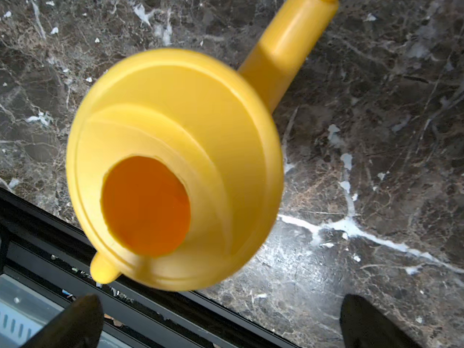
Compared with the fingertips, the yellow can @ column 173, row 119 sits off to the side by 18 mm to the left.
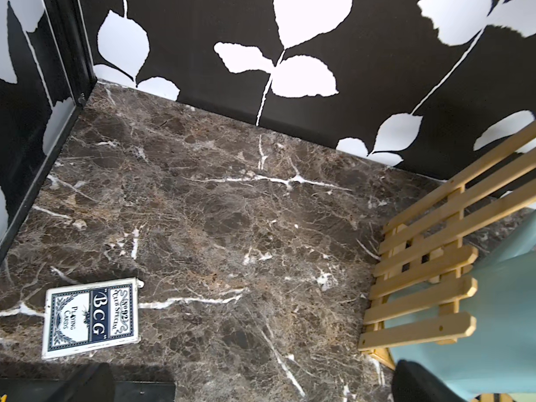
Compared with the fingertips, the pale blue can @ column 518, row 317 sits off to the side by 229 mm to the right.
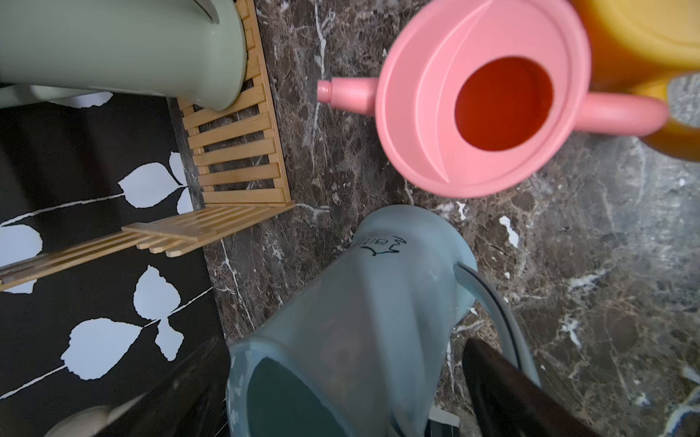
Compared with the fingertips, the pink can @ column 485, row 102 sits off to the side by 72 mm to the right.
